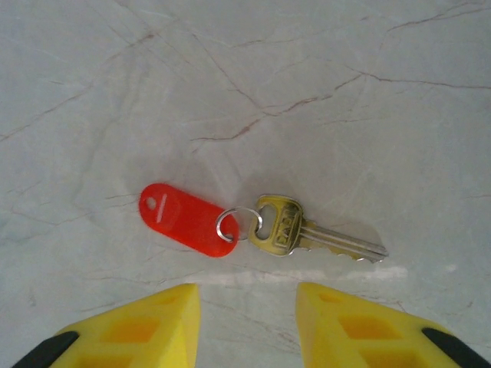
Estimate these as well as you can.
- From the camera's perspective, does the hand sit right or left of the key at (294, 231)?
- Left
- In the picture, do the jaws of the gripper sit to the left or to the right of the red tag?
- Right
